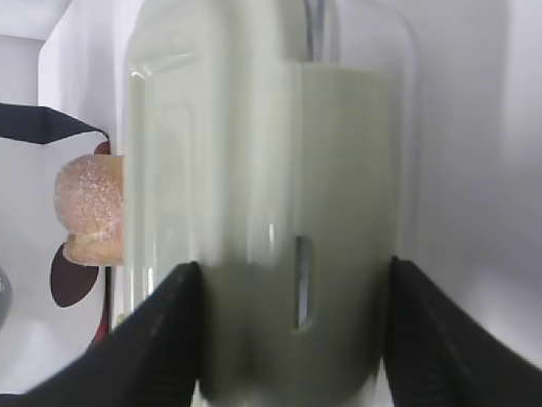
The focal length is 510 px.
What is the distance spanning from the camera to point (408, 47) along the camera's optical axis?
5.69 inches

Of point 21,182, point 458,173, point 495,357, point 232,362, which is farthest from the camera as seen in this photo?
point 21,182

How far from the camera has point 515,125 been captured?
116 millimetres

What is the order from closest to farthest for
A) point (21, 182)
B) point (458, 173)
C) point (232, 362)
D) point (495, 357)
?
point (495, 357) < point (232, 362) < point (458, 173) < point (21, 182)

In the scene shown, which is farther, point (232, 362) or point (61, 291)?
point (61, 291)

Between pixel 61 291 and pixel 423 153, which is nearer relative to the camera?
pixel 423 153

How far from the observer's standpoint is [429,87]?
138mm

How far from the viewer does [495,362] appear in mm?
76

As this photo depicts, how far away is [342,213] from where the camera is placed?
0.289 feet

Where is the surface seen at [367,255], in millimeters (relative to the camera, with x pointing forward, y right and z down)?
(93, 18, 9)

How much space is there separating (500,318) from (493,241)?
0.060 feet

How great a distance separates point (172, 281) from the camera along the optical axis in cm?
10.6

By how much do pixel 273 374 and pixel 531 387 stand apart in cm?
4.3

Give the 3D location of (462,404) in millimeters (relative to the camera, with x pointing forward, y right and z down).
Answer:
(69, 26, 27)

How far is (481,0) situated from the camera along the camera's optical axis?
0.403 feet

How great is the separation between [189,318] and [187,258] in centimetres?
1.5

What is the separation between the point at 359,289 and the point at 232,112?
4.0cm

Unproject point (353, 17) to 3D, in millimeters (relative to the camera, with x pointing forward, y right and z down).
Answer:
(165, 27, -61)

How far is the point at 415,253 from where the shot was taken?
0.145m

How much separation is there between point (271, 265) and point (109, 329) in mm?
423

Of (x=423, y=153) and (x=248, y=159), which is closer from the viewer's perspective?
(x=248, y=159)

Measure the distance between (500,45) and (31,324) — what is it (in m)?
0.407

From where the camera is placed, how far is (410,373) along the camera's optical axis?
96 millimetres
